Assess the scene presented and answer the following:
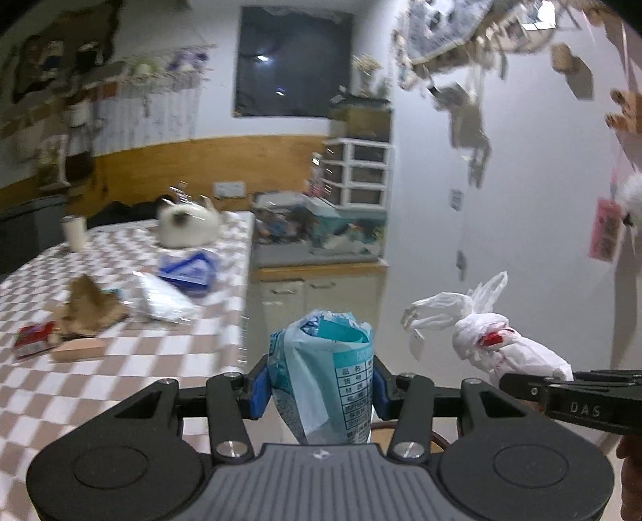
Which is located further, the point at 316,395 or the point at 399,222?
the point at 399,222

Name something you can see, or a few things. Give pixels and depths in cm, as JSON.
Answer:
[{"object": "light-blue printed plastic pouch", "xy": [325, 361], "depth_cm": 10.6}]

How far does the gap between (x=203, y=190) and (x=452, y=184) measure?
1311mm

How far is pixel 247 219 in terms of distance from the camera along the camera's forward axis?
939 mm

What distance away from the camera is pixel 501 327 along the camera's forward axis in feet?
0.67

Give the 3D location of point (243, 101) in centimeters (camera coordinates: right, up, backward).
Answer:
(-43.2, 107.5, -139.9)

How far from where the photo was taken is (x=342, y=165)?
1.11 metres

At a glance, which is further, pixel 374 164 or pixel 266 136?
pixel 266 136

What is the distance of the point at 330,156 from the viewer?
121.7cm

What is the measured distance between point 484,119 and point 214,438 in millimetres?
834

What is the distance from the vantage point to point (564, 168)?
0.39m

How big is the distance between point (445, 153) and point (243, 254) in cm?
66.4

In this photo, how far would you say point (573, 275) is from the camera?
1.356ft

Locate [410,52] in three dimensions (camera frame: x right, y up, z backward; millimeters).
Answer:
(324, 867, -787)

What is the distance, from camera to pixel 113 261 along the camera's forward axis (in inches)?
22.92

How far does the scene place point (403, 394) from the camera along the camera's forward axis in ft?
0.33

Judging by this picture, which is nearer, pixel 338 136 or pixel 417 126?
pixel 417 126

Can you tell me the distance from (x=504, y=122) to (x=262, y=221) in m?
1.08
